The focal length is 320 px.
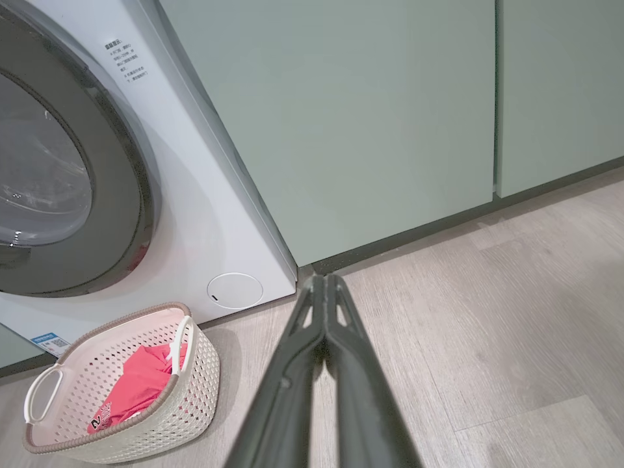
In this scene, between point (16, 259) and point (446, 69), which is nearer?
point (446, 69)

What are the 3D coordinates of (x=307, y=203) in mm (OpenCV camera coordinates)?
(-8, -55, 594)

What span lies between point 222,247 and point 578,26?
68.2 cm

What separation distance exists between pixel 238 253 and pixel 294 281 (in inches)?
6.25

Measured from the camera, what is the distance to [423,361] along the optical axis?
20.50 inches

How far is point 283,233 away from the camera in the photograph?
2.061 feet

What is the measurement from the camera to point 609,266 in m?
0.53

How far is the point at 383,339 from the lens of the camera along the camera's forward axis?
1.908ft

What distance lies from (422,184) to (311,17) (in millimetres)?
328

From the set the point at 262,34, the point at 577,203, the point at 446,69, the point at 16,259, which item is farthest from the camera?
the point at 577,203

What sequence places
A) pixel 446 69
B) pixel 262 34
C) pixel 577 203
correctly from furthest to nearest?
pixel 577 203, pixel 446 69, pixel 262 34

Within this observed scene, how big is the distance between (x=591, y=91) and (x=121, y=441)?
96.1 centimetres

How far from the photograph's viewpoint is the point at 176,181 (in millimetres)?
528

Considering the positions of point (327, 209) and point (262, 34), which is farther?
point (327, 209)

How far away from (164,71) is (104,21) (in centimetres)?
7.9

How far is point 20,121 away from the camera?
19.07 inches

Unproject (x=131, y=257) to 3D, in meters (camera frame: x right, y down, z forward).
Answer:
(-0.305, 0.041, 0.546)

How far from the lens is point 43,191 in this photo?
55.6 centimetres

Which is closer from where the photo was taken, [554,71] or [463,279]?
[554,71]

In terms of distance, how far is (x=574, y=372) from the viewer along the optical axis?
0.42 m

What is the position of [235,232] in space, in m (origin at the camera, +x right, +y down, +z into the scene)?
(-0.141, -0.002, 0.599)

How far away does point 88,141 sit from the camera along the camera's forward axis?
1.483 feet

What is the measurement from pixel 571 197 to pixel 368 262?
1.568ft
